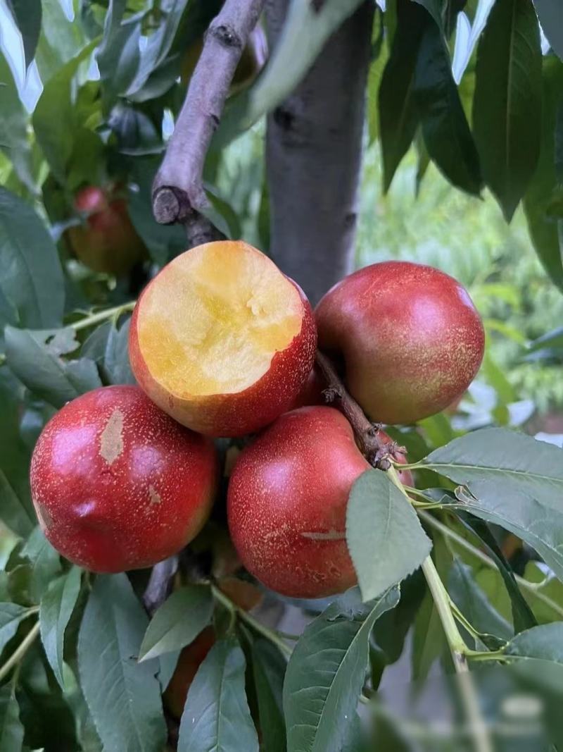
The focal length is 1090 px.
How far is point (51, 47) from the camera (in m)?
0.566
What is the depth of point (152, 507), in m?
0.369
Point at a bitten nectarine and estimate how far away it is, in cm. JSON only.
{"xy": [222, 340], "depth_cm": 37.5}
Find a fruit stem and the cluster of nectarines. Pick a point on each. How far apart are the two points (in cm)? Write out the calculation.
Fruit stem: at (356, 417), depth ≈ 38.0 cm
Cluster of nectarines: at (245, 388), depth ≈ 35.5 cm
Offset across the image ≈ 4.0 cm
Depth offset = 38.0 - 35.5 = 2.5 cm
Distance = √(offset across the image² + depth offset²) = √(4.0² + 2.5²) = 4.7 cm
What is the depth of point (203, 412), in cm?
35.9
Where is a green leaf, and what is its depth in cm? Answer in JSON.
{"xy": [445, 115], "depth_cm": 46.9}
